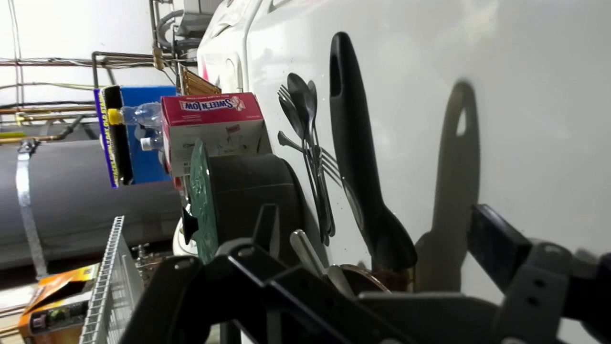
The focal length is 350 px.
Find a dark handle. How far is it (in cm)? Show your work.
Pixel: (387, 238)
Edge pixels: (330, 58), (395, 270)
Apparent span = √((395 - 330)² + (270 - 58)²) = 222 px
Physical span ≈ 14.4 cm
Distance = focal length × physical span / apparent span = 350 × 14.4 / 222 = 22.7 cm
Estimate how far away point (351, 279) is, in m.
0.282
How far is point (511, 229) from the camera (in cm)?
13.0
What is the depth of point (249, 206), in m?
0.423
